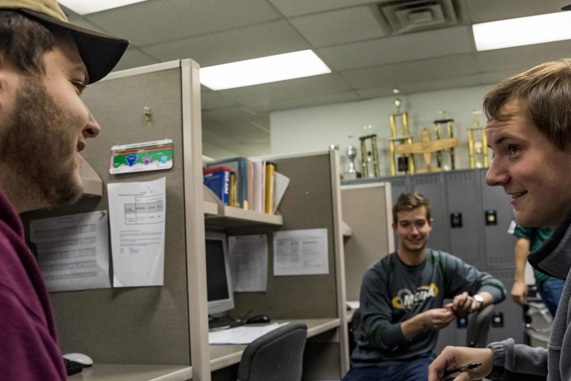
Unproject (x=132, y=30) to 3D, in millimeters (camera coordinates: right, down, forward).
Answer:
(-1063, -1114, 4122)

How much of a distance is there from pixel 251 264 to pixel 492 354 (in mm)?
1573

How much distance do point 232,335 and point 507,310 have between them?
3.43 m

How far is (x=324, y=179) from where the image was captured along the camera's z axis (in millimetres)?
2434

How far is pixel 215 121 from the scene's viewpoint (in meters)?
6.65

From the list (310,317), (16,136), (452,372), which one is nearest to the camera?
(16,136)

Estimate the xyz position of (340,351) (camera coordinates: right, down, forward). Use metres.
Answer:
(0.23, 0.68, 2.32)

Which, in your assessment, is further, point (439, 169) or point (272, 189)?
point (439, 169)

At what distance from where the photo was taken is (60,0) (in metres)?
3.70

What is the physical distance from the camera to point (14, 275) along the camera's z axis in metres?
0.51

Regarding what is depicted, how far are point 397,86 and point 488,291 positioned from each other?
12.3 ft

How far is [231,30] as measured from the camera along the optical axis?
4174 millimetres

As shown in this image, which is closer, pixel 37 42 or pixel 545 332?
pixel 37 42

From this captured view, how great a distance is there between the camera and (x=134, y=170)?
4.89ft

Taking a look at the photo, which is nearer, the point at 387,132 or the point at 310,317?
the point at 310,317

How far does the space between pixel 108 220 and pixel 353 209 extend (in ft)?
6.57

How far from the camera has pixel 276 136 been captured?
6465mm

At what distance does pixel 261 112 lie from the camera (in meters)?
6.42

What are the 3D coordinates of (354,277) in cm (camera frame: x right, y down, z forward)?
(40, 51, 322)

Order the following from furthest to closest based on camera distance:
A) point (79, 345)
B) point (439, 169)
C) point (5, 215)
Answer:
point (439, 169) > point (79, 345) > point (5, 215)

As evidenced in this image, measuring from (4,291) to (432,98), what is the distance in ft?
19.1

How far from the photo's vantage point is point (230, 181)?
2204 mm

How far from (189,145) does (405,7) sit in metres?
2.86
